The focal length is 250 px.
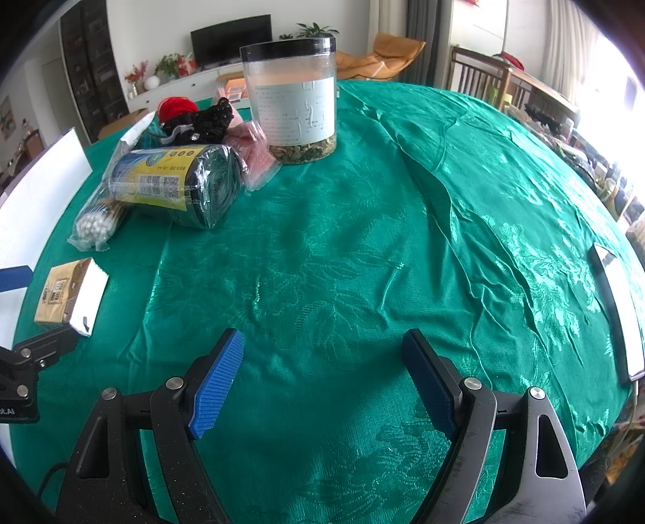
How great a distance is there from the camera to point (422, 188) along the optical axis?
0.187 metres

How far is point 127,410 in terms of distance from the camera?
0.179ft

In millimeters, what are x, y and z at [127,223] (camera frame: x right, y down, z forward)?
(-179, -41, 180)

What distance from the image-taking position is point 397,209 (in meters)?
0.173

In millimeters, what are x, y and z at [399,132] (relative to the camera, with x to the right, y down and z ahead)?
(97, -161, 257)

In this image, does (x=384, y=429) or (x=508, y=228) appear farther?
(x=508, y=228)

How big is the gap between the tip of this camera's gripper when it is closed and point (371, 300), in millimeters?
33

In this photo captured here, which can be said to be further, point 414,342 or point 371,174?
point 371,174

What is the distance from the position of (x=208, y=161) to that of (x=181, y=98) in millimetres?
262

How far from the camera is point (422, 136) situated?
253 mm

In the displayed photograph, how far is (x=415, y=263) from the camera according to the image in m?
0.144

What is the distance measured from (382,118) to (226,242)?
268mm

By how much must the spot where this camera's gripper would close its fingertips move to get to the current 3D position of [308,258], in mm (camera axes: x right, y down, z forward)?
(-7, -41, 19)

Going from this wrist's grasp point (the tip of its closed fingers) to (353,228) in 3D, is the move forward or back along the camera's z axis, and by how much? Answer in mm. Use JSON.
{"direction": "forward", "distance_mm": 33}

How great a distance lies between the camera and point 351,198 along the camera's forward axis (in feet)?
0.595

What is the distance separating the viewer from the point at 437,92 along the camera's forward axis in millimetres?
441

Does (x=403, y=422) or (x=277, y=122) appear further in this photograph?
(x=277, y=122)

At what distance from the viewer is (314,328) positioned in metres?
0.122

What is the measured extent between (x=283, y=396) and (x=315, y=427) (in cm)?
2.1

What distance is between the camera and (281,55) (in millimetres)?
135

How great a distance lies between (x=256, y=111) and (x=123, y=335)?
0.201m

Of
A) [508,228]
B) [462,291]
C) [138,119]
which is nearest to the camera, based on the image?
[462,291]

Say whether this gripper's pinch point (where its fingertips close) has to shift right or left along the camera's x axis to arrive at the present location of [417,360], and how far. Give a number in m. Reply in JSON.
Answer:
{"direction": "right", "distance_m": 0.040}

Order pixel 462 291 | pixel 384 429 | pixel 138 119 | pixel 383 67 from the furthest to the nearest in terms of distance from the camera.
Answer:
pixel 138 119
pixel 383 67
pixel 462 291
pixel 384 429

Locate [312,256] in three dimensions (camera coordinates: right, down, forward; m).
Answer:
(-0.004, -0.006, 0.149)

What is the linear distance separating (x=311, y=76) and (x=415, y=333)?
0.628 feet

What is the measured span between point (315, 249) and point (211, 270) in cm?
6.6
